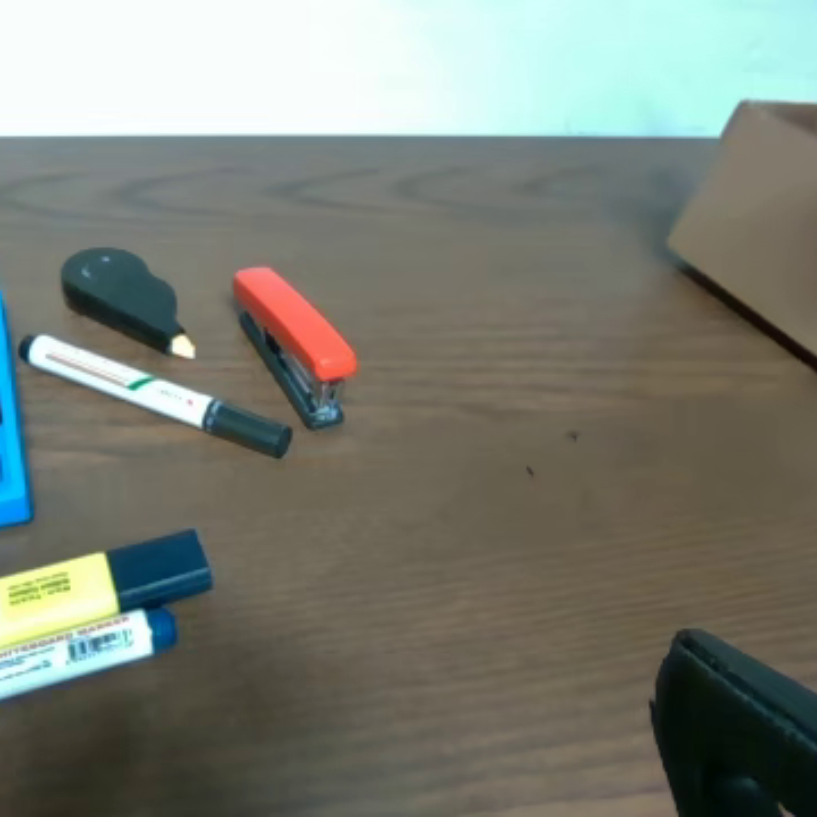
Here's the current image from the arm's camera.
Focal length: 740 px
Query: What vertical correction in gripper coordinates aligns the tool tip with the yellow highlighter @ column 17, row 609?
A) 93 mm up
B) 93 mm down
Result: B) 93 mm down
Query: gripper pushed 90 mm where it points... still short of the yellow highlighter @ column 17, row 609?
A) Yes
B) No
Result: A) Yes
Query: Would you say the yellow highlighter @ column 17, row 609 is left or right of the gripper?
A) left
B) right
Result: A) left
